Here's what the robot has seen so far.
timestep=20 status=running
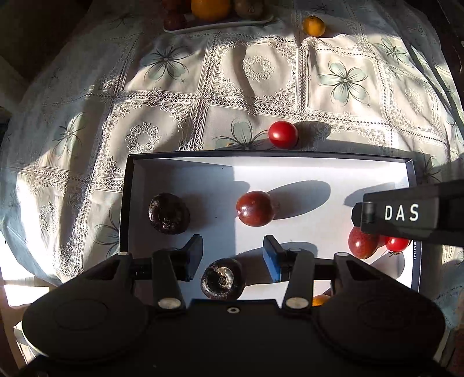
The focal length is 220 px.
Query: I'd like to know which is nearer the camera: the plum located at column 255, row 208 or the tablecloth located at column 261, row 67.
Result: The plum is closest.
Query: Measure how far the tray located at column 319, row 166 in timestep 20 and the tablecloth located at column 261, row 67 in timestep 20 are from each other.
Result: Best guess: 16.2 centimetres.
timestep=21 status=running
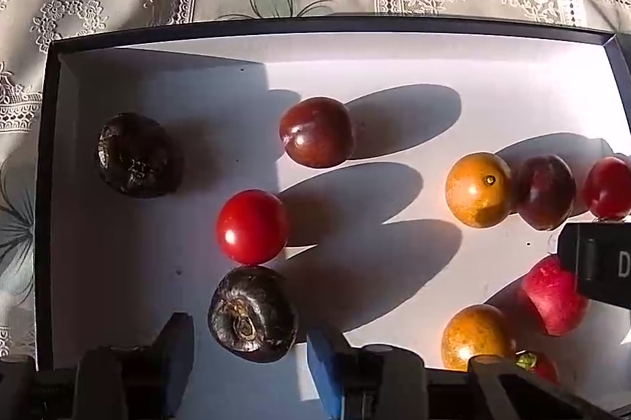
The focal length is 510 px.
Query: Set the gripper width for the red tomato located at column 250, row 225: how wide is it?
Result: That'd be about 3.4 centimetres.
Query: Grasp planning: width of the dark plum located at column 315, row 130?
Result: I'd say 3.4 centimetres.
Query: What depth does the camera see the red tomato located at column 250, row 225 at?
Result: Estimated at 22.3 centimetres.
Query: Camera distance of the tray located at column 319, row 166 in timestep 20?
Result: Its depth is about 23.4 centimetres.
